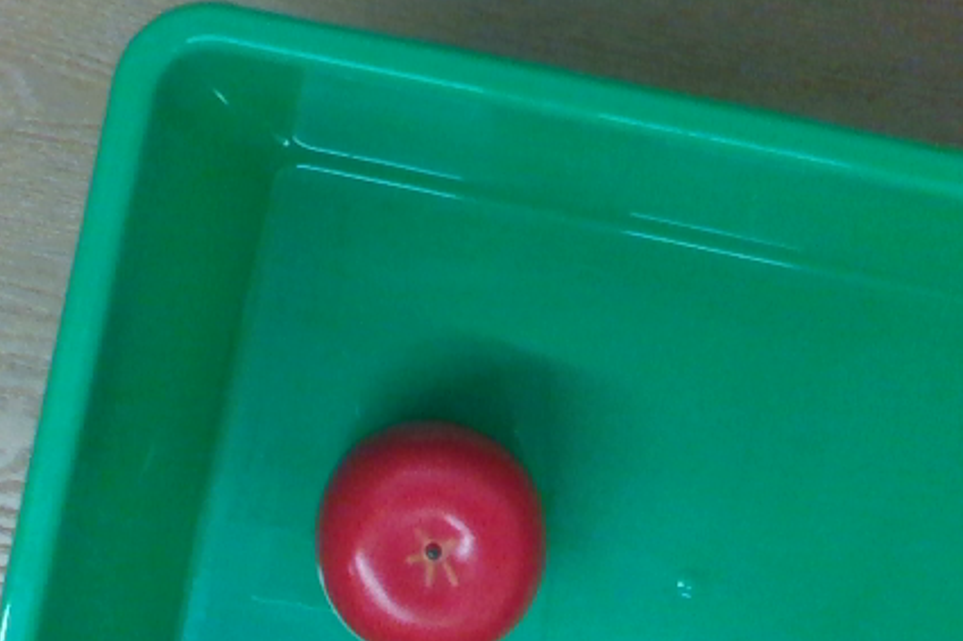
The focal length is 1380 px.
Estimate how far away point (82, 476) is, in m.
0.38
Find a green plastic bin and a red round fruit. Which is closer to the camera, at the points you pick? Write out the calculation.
Green plastic bin: at (767, 345), depth: about 48.1 cm
Red round fruit: at (429, 526), depth: about 42.1 cm
Compare the depths: 42.1 < 48.1
Closer to the camera: red round fruit
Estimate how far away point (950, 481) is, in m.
0.48
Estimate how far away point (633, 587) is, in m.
0.49
